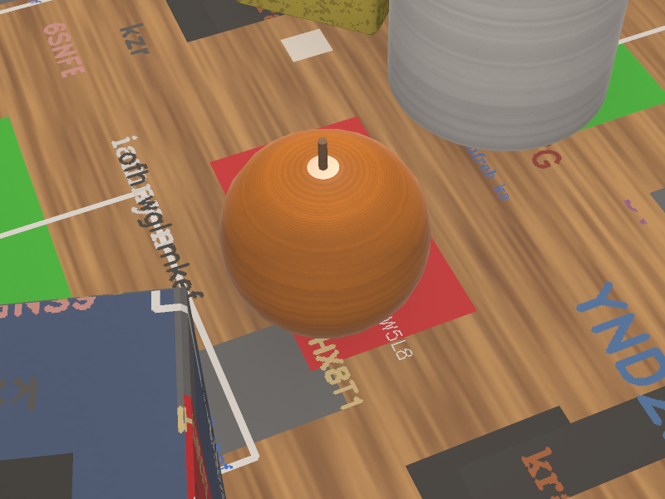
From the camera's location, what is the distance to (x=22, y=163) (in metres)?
0.40

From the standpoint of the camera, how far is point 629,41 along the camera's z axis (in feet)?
1.41

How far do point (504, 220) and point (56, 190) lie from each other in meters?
0.15

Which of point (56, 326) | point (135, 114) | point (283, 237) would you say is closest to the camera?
point (56, 326)

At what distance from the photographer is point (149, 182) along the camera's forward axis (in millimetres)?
391

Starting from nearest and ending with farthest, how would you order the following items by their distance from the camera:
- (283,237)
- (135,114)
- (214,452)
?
(214,452), (283,237), (135,114)

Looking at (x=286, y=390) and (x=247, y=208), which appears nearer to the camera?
(x=247, y=208)

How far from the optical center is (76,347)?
0.15 meters

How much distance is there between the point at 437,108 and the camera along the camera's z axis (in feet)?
1.29

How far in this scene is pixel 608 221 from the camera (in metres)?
0.38

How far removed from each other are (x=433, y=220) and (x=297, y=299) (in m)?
0.08

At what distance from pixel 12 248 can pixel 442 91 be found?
0.486 feet

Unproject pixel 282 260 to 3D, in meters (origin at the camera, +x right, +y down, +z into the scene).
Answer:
(-0.013, 0.003, 0.313)

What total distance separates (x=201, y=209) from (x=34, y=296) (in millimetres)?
60

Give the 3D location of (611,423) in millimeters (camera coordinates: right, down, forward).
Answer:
(79, 49, 331)

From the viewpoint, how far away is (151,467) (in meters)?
0.14

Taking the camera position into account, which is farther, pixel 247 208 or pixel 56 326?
pixel 247 208

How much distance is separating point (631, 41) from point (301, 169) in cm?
17.3

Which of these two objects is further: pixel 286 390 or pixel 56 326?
pixel 286 390

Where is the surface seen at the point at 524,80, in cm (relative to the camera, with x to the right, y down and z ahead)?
(6.1, -5.4, 37.2)

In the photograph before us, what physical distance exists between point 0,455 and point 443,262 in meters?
0.24

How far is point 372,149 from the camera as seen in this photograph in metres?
0.33

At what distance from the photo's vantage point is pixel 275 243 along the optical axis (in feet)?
1.03
